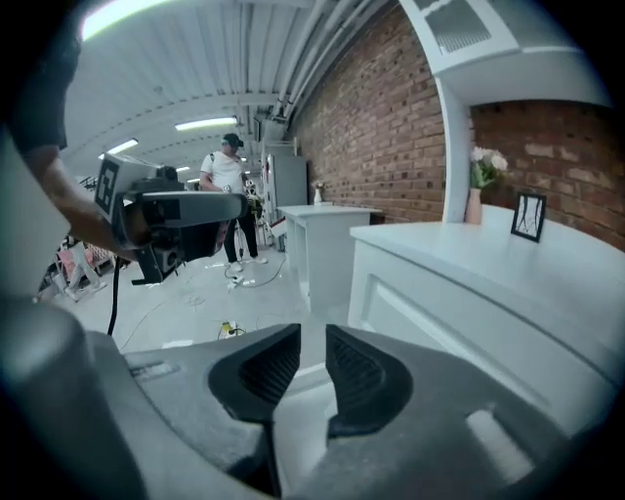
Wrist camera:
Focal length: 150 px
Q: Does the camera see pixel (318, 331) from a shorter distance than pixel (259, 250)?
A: yep
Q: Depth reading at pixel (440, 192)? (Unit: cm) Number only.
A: 59.5
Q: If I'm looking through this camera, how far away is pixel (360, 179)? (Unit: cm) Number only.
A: 117.3
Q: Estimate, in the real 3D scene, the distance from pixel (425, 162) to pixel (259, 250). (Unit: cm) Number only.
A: 246.5
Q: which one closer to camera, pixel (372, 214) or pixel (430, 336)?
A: pixel (430, 336)
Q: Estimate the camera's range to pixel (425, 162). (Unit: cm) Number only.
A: 62.9
